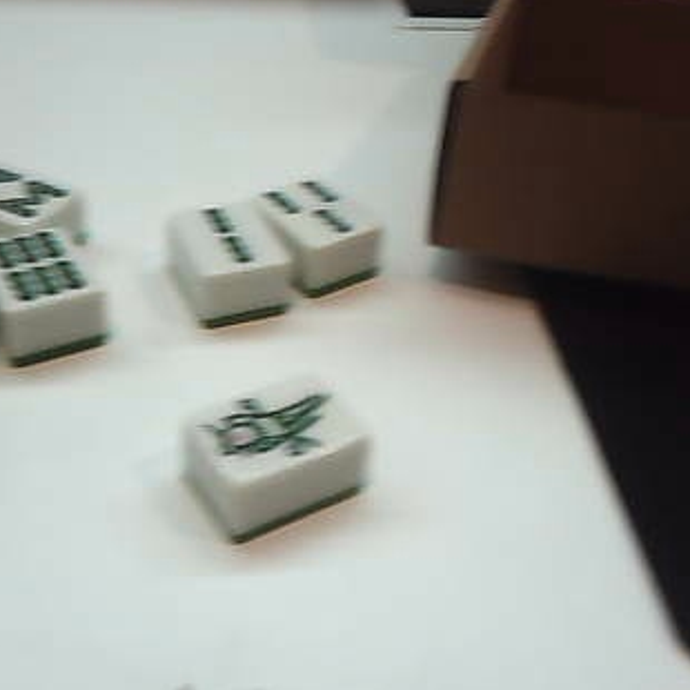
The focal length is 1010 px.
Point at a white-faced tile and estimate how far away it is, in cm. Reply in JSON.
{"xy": [279, 452], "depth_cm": 26.6}
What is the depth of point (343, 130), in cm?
47.2
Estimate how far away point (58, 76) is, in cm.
50.1
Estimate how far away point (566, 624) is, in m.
0.26
